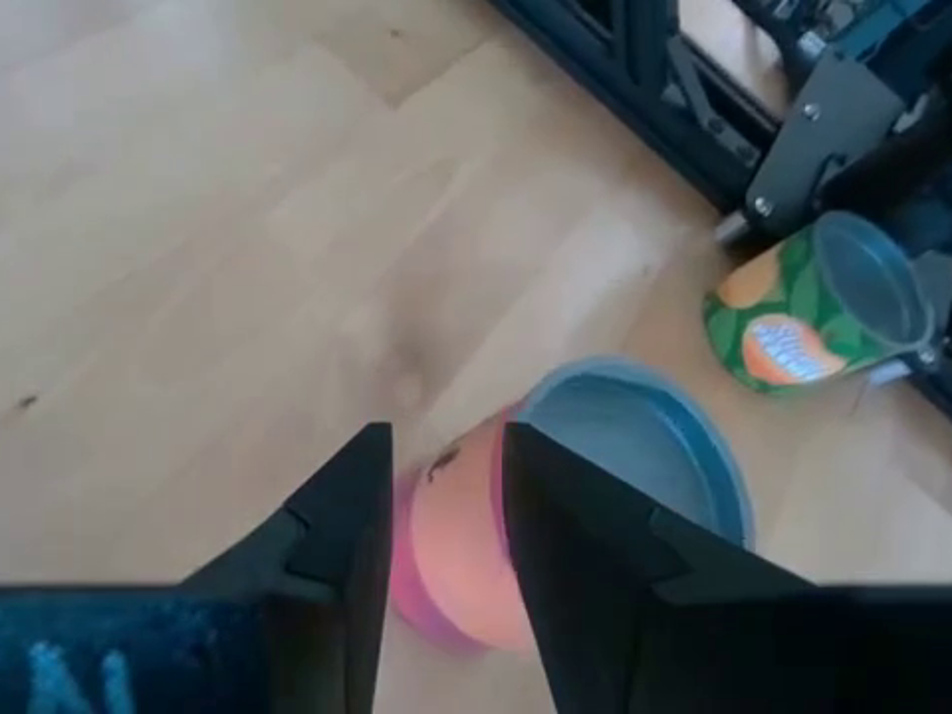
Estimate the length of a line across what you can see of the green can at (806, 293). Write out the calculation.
True size: about 6.0 cm
Endpoints: (782, 243), (844, 374)
Apparent size = sqrt((844 - 782)^2 + (374 - 243)^2) = 145 px
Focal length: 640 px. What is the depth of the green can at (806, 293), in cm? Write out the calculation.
Depth = focal length * true size / apparent size = 640 * 6.0 / 145 = 26.5 cm
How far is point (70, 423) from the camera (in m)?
0.184
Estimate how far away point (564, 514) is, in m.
0.081
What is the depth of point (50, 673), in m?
0.034
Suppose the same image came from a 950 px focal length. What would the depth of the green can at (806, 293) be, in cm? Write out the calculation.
Depth = focal length * true size / apparent size = 950 * 6.0 / 145 = 39.3 cm
